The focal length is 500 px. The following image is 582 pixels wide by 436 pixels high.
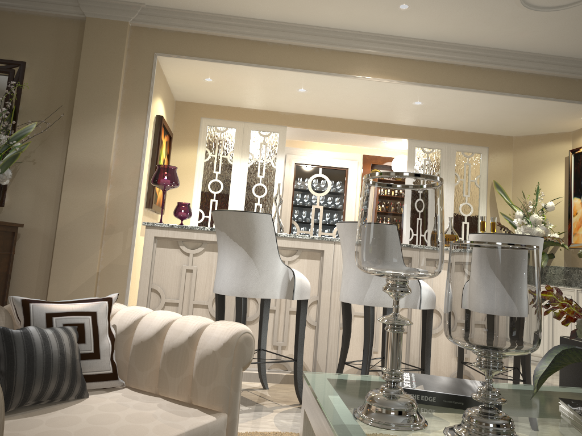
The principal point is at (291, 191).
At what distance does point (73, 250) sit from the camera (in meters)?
3.27

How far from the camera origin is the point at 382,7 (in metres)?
3.25

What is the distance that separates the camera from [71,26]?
3.50 metres

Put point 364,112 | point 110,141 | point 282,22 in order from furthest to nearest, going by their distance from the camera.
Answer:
point 364,112 → point 282,22 → point 110,141

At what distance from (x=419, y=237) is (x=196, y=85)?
124 inches

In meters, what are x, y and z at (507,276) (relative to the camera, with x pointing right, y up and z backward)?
(0.53, -0.21, -1.23)

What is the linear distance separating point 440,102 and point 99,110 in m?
2.60

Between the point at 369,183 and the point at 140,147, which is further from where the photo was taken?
the point at 140,147

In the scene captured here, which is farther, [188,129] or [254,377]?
[188,129]

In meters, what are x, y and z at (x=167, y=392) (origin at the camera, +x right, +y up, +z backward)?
(-0.32, -0.53, -1.32)

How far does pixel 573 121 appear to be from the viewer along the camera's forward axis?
14.1 feet

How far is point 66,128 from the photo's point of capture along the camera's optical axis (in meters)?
3.42

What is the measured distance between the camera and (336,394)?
7121 millimetres

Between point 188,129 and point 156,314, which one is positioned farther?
point 188,129

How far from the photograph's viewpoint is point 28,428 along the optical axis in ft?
3.31

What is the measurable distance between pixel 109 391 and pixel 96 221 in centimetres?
218

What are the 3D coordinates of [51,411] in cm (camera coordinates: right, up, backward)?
(-53, -49, -111)

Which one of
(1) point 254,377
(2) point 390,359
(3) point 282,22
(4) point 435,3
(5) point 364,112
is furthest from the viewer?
(5) point 364,112

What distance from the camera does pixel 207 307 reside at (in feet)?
9.75

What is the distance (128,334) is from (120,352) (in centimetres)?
5

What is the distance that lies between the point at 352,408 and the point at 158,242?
560 centimetres

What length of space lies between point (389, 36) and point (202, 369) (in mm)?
3027

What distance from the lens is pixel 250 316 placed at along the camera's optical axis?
299 centimetres
